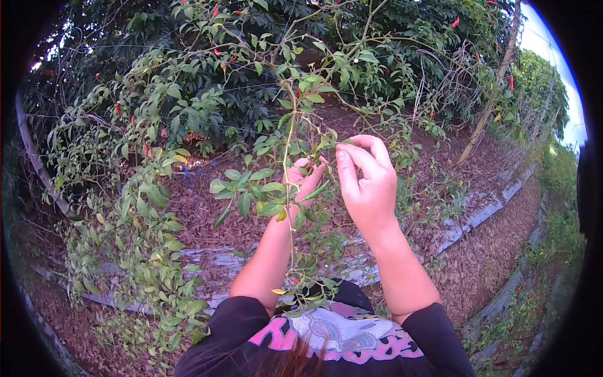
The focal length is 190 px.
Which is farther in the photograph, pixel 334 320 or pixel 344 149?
pixel 334 320

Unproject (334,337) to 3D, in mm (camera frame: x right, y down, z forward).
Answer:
(53, 218, 220)

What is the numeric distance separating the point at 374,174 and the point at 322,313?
0.25 meters

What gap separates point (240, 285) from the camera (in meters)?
0.33

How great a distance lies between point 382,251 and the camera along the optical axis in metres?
0.25

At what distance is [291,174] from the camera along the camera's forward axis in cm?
34.1

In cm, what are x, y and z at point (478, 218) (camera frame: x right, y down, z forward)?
(220.0, 35.9, 156.0)

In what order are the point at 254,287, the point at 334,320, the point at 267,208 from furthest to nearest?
the point at 254,287
the point at 334,320
the point at 267,208

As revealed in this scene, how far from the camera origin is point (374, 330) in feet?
0.74

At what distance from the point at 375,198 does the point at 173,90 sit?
1.107 feet

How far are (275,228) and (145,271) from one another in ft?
0.81

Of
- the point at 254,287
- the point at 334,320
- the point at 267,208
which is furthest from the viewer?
the point at 254,287

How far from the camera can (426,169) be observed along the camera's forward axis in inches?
86.95

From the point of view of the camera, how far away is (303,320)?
245mm

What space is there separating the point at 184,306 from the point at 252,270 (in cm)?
16.1

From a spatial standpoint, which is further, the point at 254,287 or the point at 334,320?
the point at 254,287

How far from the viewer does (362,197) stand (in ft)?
0.73

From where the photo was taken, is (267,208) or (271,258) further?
(271,258)

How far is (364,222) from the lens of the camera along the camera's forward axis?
23.6cm

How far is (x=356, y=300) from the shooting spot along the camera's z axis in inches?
18.12

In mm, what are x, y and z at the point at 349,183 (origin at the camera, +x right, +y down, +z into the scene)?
(63, -7, 234)

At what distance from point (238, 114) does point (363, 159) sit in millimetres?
2188

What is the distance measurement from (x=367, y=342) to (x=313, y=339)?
0.08 metres
